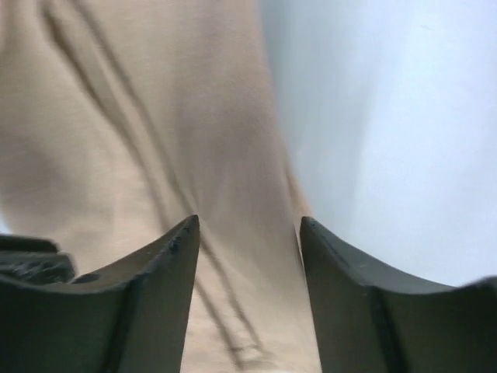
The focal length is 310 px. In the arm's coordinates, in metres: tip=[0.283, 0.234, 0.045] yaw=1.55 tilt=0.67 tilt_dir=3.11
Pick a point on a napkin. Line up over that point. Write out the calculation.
Napkin: at (155, 116)
Going straight down, the gripper lands at: (249, 215)
Error right in the image ~ -0.046 m
Error up in the image ~ 0.051 m
Image right, in the arm's axes = (cos(yaw), sin(yaw)) = (cos(1.55), sin(1.55)) = (0.021, 1.000)
Image up, in the arm's axes = (-sin(yaw), cos(yaw)) = (-1.000, 0.021)
Move = error right * image right + error up * image up = -0.046 * (0.021, 1.000) + 0.051 * (-1.000, 0.021) = (-0.052, -0.045) m
Goal = tip + move = (0.283, 0.234) + (-0.052, -0.045) = (0.231, 0.189) m
Distance to move = sqrt((-0.052)**2 + (-0.045)**2) = 0.069 m
Lined up already (within 0.02 m)? 0.069 >= 0.02, so no
